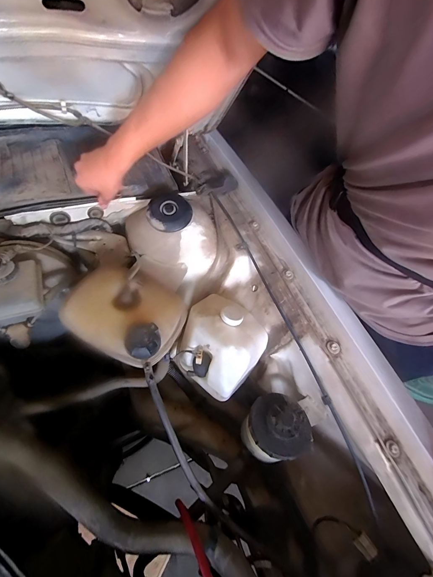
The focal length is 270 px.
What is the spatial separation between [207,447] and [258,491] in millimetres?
139

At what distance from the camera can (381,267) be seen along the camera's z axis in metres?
0.444

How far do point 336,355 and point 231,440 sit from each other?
1.059 feet

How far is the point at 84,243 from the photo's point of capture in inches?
24.04

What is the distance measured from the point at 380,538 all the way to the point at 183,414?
436mm

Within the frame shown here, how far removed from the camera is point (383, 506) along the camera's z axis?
0.504m

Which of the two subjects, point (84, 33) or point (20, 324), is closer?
point (84, 33)

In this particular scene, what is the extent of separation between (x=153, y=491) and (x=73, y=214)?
3.339 feet

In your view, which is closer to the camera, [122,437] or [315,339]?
[315,339]

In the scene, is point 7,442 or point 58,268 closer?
point 7,442

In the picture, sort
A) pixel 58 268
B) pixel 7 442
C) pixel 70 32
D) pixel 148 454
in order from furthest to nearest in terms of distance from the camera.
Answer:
pixel 148 454 → pixel 58 268 → pixel 7 442 → pixel 70 32

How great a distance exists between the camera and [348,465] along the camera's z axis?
22.85 inches

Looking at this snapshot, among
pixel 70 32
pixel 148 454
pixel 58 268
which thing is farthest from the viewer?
pixel 148 454

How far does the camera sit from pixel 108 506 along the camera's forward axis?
1.304 feet

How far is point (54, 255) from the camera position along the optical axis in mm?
537

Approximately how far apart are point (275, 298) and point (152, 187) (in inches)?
15.37

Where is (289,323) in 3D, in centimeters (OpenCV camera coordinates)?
(13.7, 7.0, 54.2)

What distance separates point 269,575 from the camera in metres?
0.479

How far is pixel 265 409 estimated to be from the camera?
479 mm

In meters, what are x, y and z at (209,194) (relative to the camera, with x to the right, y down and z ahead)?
(-0.022, -0.232, 0.695)

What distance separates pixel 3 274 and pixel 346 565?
766 millimetres

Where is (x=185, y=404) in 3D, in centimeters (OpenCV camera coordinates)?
(-8.3, 29.9, 68.5)

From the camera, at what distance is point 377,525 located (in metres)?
0.515
